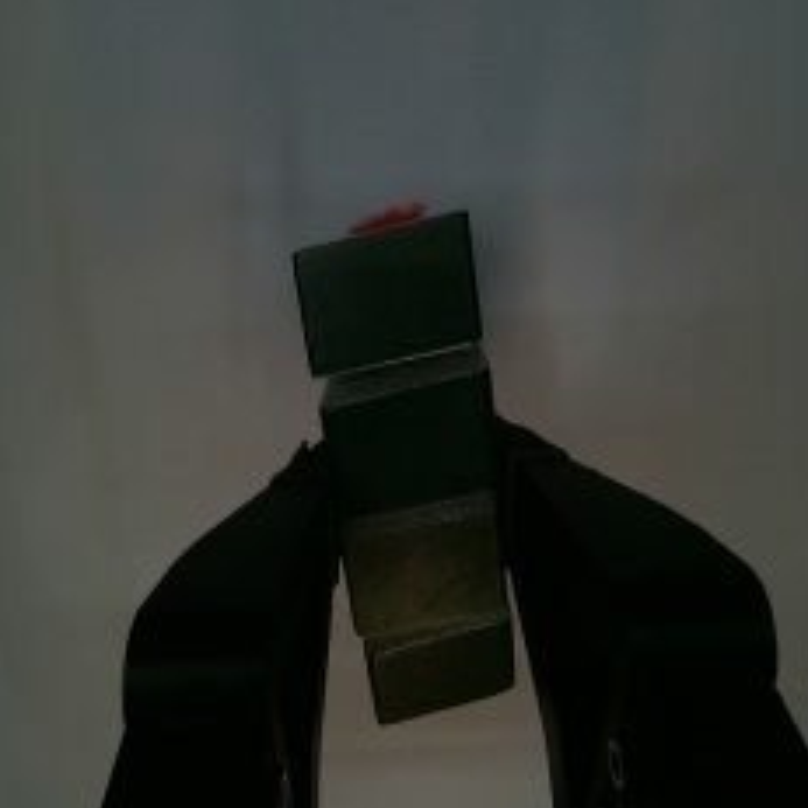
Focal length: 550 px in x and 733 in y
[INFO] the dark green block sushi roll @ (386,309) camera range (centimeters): 11
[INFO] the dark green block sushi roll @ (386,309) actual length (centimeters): 4
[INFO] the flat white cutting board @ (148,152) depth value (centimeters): 17
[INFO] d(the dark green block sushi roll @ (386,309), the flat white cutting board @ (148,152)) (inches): 4
